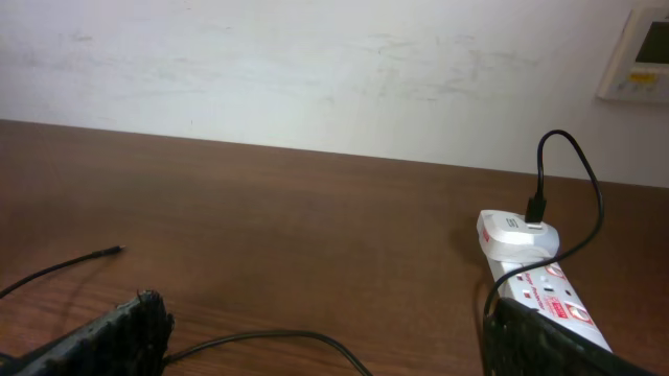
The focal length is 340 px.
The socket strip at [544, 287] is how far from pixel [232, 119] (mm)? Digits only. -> 550
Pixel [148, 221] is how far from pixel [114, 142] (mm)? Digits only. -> 310
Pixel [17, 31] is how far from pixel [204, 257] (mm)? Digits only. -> 627
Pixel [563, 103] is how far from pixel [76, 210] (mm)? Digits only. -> 728
